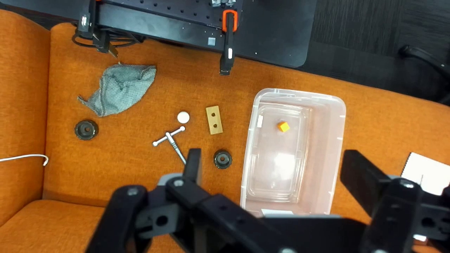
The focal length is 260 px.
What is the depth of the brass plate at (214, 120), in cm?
81.7
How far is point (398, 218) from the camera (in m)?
0.088
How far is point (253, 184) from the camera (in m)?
0.877
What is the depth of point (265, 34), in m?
0.529
